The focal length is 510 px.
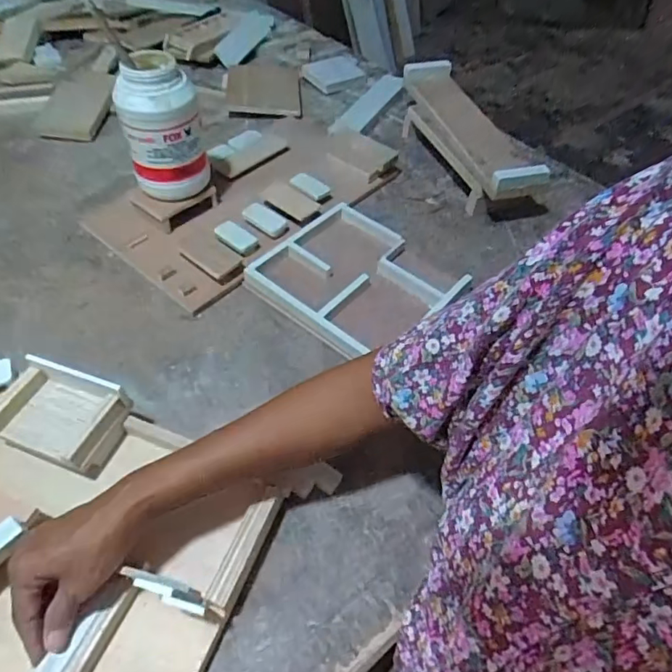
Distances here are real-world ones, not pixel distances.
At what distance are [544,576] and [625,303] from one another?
5.55 inches

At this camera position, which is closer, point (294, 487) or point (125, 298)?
point (294, 487)

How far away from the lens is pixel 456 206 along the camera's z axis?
0.801 m

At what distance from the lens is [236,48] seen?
1099 mm

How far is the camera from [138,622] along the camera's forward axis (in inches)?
15.94

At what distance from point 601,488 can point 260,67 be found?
1.095m

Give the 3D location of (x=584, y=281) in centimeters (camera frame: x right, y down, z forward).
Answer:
(13.3, -2.9, 27.2)

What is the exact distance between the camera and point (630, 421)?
8.90 inches

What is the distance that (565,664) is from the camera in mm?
224

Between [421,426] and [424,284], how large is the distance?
324 mm

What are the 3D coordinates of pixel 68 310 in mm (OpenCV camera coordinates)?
(-329, -32, 626)

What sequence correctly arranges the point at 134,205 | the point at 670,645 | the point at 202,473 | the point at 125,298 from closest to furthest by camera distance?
1. the point at 670,645
2. the point at 202,473
3. the point at 125,298
4. the point at 134,205

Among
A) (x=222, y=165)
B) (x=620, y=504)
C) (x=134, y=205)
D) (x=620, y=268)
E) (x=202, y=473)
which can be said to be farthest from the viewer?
(x=222, y=165)

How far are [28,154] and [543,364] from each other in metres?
0.925

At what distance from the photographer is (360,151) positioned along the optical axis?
831mm

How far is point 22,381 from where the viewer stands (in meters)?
0.487

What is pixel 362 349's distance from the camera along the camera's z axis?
59.4 cm

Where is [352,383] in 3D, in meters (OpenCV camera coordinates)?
(0.013, 0.038, 0.409)

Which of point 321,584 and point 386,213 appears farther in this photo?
point 386,213

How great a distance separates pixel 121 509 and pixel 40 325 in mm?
346

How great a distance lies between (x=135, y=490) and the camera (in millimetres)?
371

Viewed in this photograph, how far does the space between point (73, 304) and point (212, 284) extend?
174 millimetres

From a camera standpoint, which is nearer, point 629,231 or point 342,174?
point 629,231
